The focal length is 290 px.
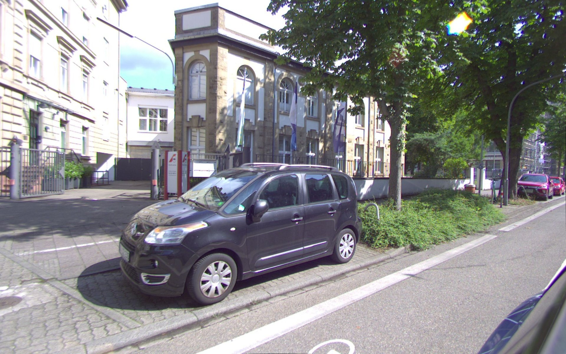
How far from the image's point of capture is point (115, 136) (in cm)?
2718

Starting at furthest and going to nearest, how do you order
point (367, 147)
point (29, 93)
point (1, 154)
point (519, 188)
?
point (367, 147), point (519, 188), point (29, 93), point (1, 154)

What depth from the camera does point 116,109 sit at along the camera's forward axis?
89.7 feet

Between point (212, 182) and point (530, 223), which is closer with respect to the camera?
point (212, 182)

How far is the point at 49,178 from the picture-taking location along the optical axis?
12.0m

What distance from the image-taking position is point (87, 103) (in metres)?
21.4

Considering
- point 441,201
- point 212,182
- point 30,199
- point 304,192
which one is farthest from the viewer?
point 30,199

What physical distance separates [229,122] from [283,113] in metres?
3.98

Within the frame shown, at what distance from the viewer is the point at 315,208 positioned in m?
4.52

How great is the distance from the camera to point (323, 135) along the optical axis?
68.0 ft

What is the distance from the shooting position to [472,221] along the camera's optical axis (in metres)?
8.62

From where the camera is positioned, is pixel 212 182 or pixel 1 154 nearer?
pixel 212 182

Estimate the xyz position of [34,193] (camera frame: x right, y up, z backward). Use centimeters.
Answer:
(-1078, -83, -1289)

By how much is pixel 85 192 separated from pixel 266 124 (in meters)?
9.79

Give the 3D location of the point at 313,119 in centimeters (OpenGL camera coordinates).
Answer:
(238, 361, -2011)

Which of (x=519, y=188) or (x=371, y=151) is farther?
(x=371, y=151)

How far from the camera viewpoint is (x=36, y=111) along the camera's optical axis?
598 inches

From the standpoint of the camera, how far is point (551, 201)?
17.8 m

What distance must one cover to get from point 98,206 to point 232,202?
25.5ft

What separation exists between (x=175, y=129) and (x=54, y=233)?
10620 mm

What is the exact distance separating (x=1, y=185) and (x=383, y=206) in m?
15.5

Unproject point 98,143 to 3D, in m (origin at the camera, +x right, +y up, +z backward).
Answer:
(-14.37, 2.30, -23.23)

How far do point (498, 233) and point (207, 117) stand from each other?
43.0 ft
